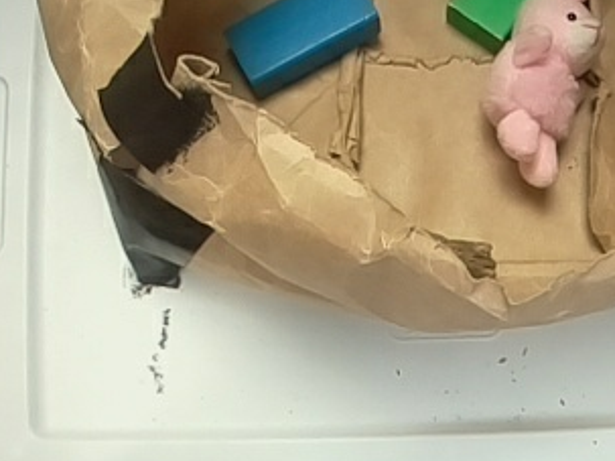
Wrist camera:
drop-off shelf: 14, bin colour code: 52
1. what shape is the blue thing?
a rectangular block
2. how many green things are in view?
just one
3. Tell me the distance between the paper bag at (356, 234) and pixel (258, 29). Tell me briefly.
About 6.2 inches apart.
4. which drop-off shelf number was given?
shelf 14
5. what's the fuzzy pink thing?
it's a small stuffed animal.
